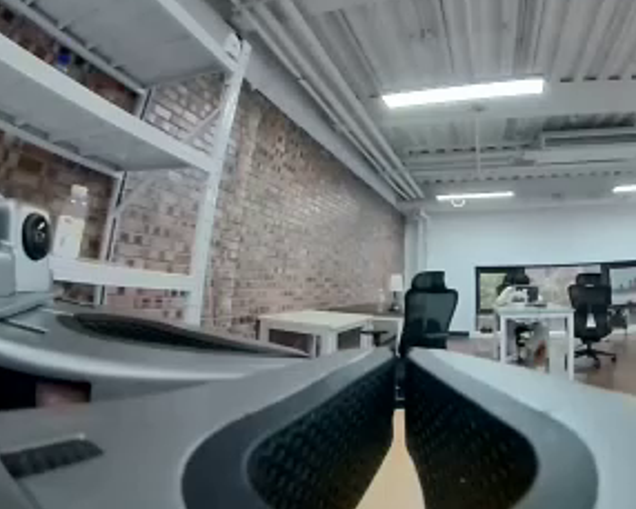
Taking depth into account, the point at (617,174) and the point at (196,112) are 457 centimetres apart.
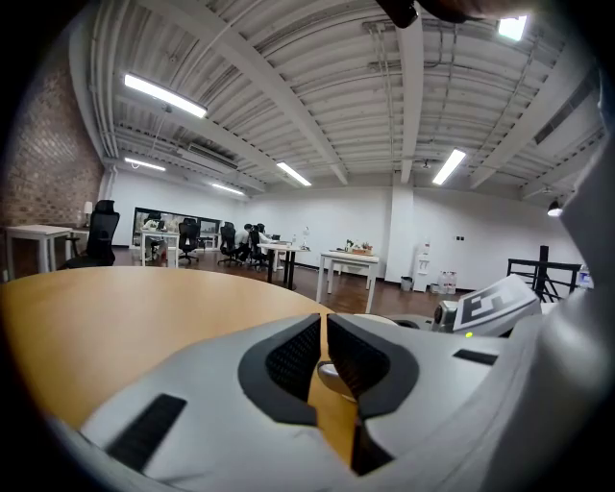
Taking depth into account, the point at (221,157) and the point at (289,187) are 209 centimetres apart.
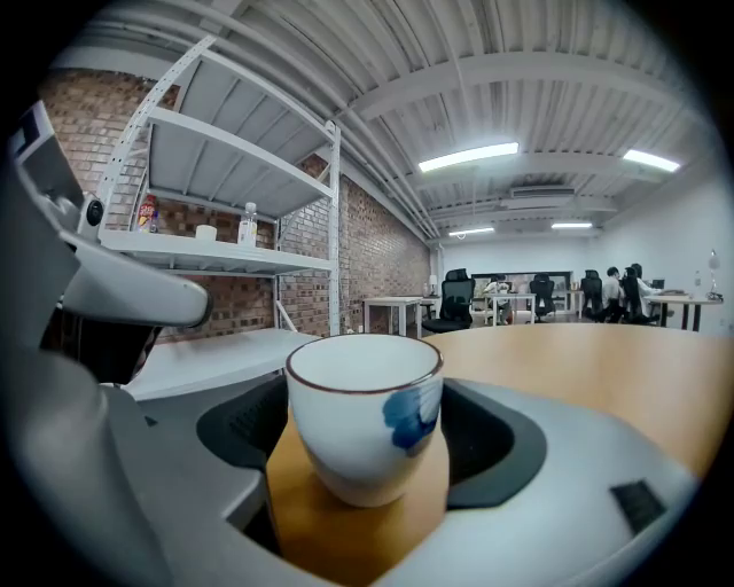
Taking depth into account, the point at (304,300) and the point at (392,312) are 165 centimetres apart.
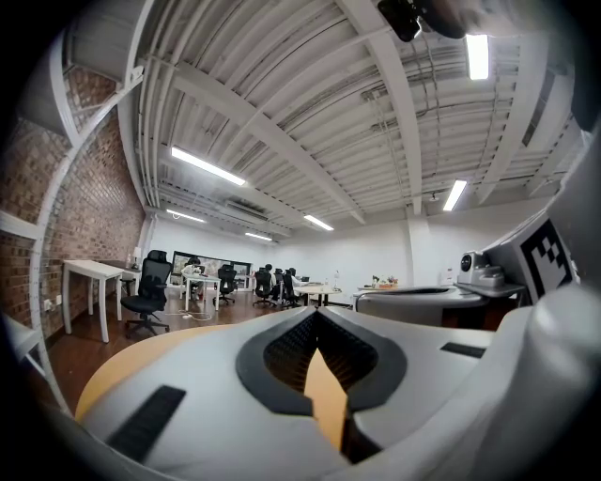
Taking depth into account, the point at (377,222) and the point at (285,164) are 294 centimetres apart.
